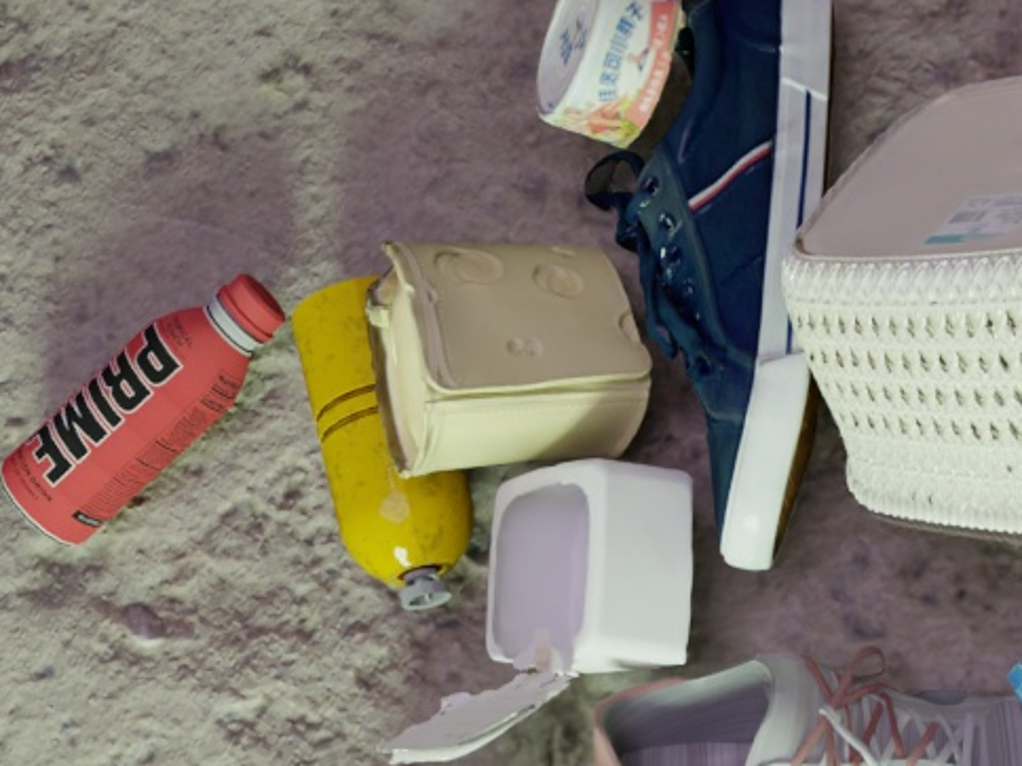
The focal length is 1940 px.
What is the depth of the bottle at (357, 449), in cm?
98.9
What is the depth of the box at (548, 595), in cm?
91.1
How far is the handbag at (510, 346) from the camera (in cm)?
93.9
